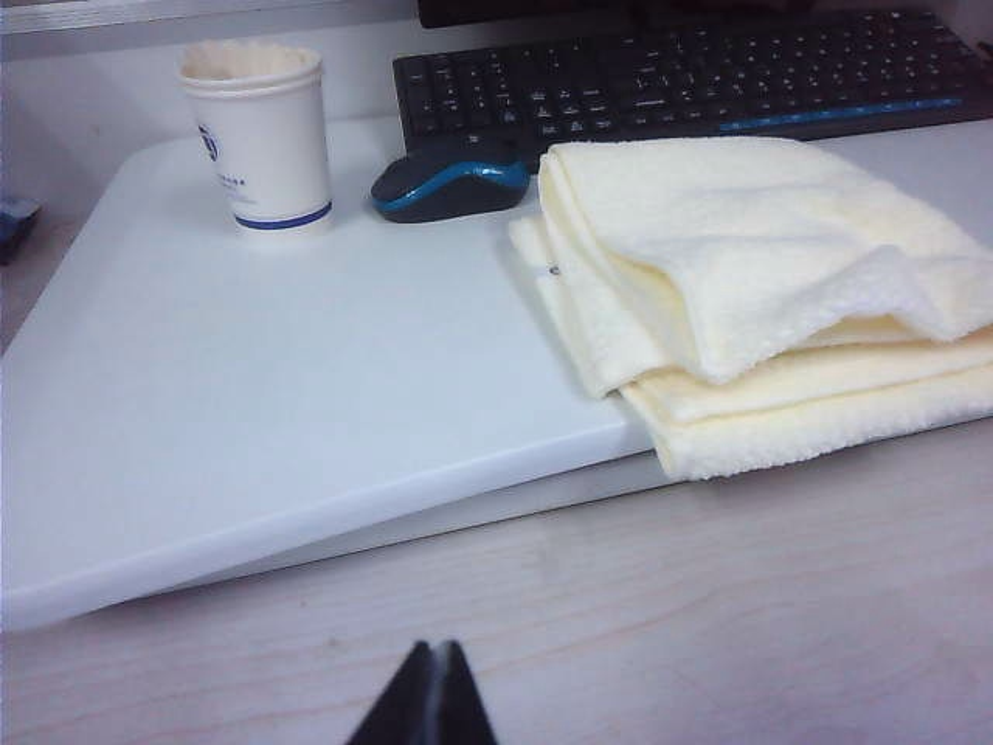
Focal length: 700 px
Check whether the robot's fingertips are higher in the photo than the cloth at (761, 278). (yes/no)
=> No
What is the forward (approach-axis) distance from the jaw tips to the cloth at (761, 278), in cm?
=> 18.4cm
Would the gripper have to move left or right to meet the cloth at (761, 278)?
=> Right
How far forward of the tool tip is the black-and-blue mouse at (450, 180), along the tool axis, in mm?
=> 339mm
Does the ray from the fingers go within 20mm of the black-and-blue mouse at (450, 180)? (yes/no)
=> No
